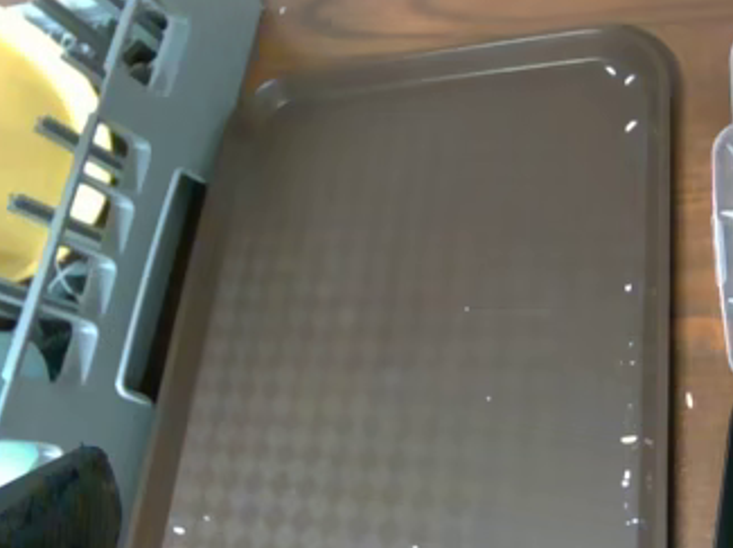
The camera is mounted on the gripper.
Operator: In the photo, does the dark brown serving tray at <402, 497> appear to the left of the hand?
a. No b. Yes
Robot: b.
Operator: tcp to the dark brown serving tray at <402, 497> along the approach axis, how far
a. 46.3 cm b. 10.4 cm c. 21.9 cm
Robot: c.
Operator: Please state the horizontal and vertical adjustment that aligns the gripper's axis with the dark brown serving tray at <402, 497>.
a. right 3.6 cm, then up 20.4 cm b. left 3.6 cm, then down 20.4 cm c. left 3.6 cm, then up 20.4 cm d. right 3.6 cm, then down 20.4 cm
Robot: b.
